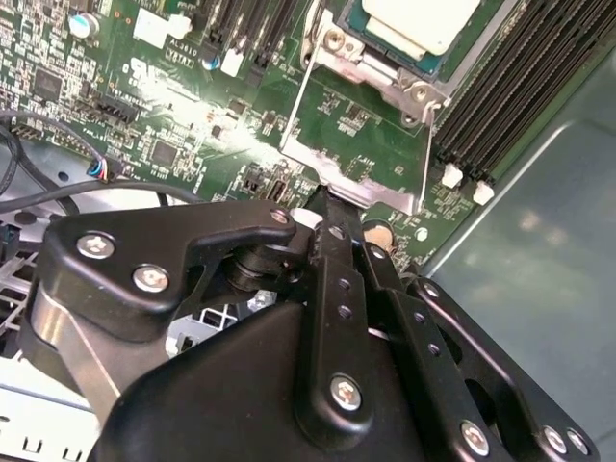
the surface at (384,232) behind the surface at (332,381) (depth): 152mm.
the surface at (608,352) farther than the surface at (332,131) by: 78mm.
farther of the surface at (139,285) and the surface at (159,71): The surface at (159,71).
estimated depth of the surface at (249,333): 73mm.
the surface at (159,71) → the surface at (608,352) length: 337mm.
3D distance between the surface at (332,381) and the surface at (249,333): 19mm.
